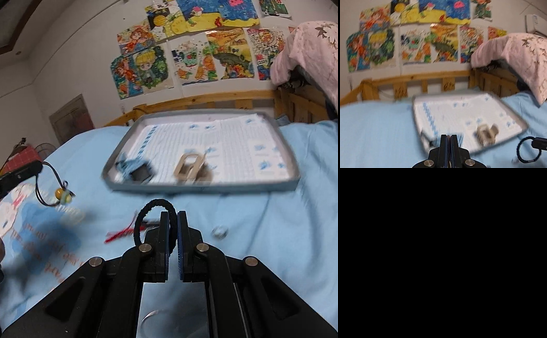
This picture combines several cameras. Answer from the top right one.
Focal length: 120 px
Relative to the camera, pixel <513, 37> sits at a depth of 620 mm.
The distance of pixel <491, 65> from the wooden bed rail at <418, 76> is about 618 mm.
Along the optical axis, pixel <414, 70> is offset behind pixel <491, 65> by 176 mm.
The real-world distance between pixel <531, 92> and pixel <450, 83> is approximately 740 mm.
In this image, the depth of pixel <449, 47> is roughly 1125 mm.
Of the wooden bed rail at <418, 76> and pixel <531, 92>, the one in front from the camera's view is pixel <531, 92>.
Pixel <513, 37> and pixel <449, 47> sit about 615 mm from each other.
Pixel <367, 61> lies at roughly 975 mm from the camera.
